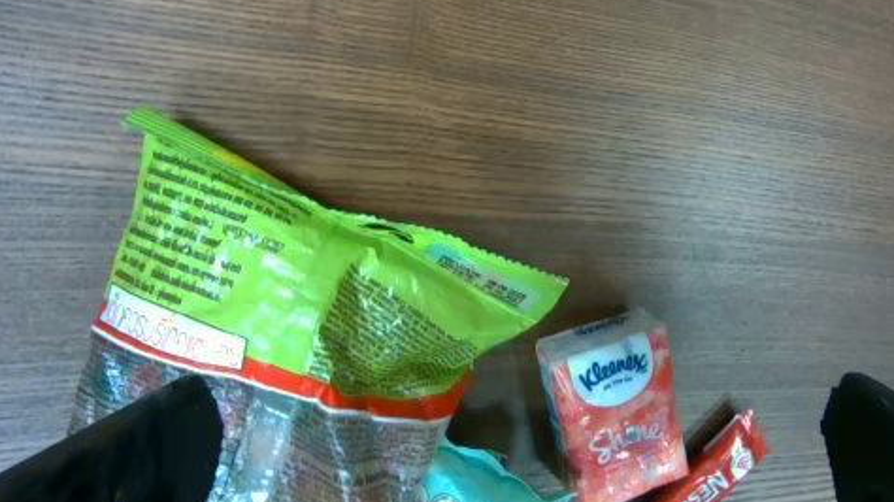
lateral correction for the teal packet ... Left.
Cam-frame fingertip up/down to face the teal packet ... Down.
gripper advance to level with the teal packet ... 9 centimetres.
